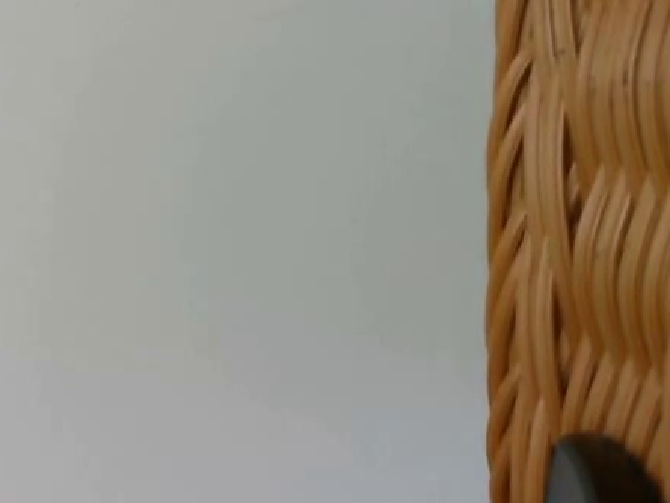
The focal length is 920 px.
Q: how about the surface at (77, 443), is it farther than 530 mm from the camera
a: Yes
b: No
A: b
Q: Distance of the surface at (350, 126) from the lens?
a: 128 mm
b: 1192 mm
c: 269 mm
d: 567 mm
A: c
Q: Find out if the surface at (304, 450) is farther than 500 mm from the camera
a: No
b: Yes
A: a
